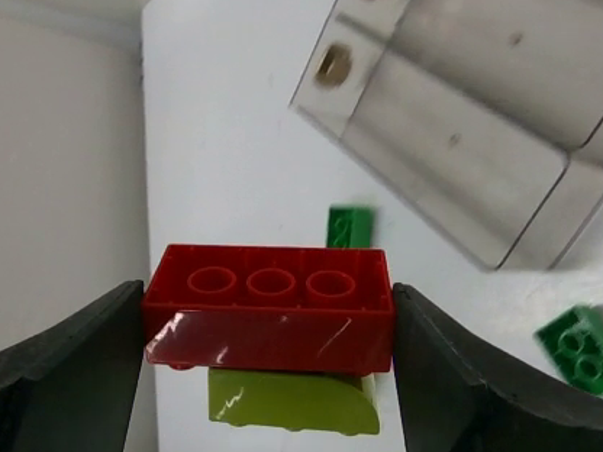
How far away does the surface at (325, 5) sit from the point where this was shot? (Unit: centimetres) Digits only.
54.2

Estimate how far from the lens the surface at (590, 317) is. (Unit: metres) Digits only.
0.316

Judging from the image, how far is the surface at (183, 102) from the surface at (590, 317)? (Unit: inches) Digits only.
22.6

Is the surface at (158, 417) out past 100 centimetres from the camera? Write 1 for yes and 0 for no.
0

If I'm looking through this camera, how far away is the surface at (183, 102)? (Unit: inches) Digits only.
29.4

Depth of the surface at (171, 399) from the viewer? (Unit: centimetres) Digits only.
70.6

